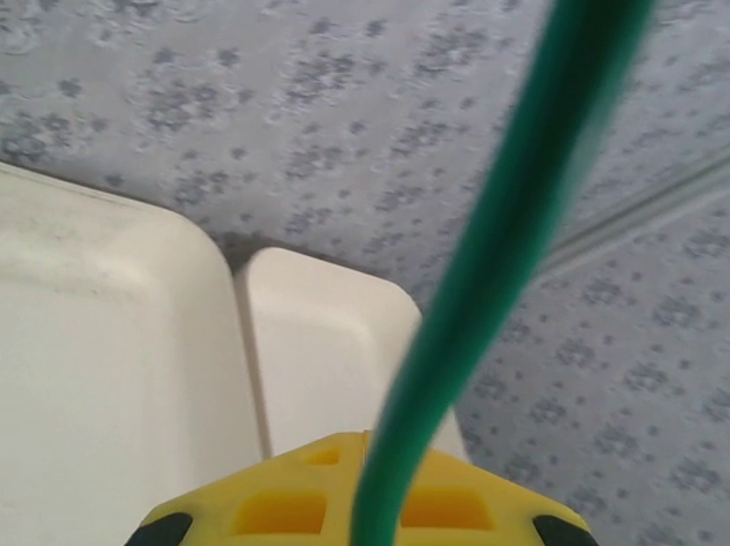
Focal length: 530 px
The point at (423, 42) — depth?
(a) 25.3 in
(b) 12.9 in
b
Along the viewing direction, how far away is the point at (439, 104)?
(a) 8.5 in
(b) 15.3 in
b
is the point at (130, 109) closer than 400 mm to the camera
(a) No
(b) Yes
b
